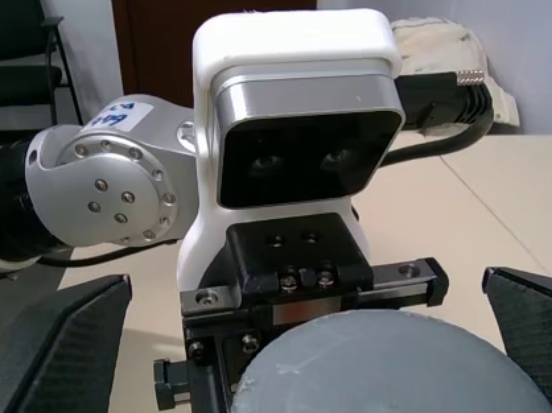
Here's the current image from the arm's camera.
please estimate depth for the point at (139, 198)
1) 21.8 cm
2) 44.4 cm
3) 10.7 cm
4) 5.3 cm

1) 21.8 cm

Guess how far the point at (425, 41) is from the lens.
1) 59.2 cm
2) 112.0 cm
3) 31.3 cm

2) 112.0 cm

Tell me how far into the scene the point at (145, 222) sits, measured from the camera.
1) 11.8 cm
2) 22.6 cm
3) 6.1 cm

2) 22.6 cm

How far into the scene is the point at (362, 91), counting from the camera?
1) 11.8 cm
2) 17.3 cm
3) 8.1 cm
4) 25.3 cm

1) 11.8 cm

